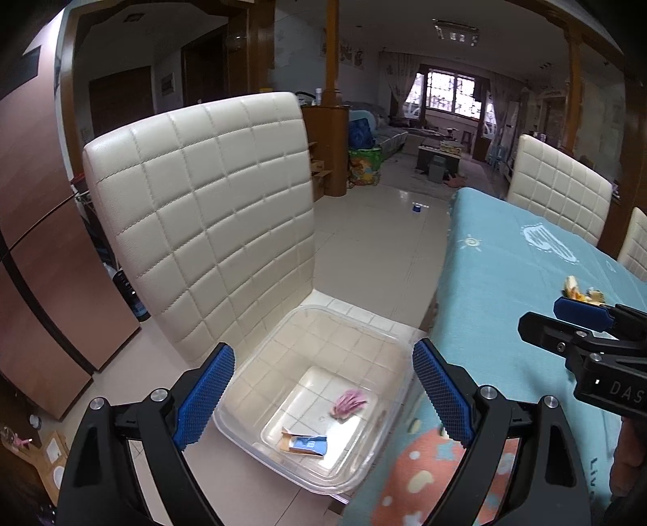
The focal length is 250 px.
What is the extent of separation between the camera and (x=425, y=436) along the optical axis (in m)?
0.145

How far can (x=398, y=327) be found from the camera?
1.977 feet

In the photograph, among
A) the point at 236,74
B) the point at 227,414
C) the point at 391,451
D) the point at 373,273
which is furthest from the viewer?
the point at 236,74

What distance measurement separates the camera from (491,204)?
0.466 metres

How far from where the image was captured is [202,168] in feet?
0.972

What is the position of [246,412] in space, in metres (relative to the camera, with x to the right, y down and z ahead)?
(-0.155, 0.277, 0.429)

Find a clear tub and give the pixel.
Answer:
(387, 352)

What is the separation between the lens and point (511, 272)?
28.2 centimetres

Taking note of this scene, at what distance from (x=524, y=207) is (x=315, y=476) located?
850 millimetres

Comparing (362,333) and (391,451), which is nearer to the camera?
(391,451)

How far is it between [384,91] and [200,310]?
19.841 ft

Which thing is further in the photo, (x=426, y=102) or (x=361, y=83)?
(x=426, y=102)

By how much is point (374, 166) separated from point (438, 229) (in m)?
1.031

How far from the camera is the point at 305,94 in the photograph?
1.987 m

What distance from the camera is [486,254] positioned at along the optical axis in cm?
31.1

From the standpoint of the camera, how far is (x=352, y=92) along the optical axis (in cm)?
347.5

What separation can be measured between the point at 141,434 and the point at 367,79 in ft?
17.987

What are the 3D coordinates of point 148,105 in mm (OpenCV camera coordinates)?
(-2601, -2504, 2328)
